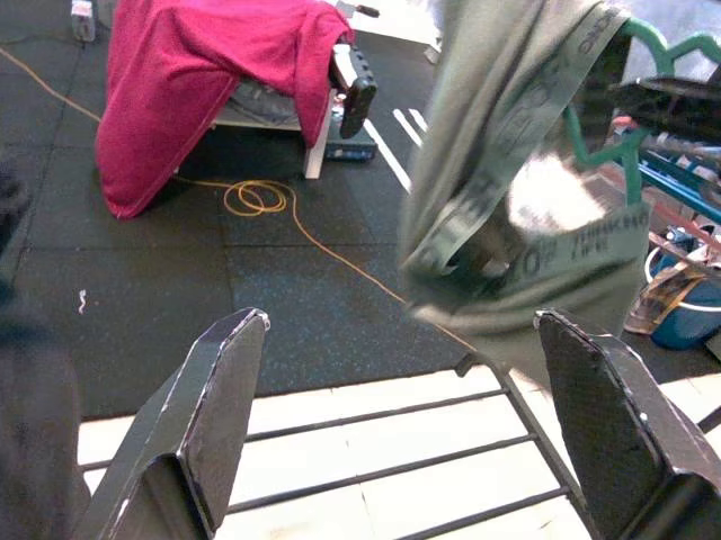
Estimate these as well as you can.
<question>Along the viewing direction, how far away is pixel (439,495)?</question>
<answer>0.895 m</answer>
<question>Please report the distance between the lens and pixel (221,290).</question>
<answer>1.061 m</answer>
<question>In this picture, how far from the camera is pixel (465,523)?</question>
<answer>0.867 m</answer>
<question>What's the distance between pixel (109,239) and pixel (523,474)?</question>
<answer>1.071 m</answer>
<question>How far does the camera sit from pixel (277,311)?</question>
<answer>1.078 m</answer>
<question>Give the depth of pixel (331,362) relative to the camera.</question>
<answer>1.026 m</answer>
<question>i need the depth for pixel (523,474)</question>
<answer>0.961 m</answer>
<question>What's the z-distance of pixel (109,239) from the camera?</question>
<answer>1.077 m</answer>
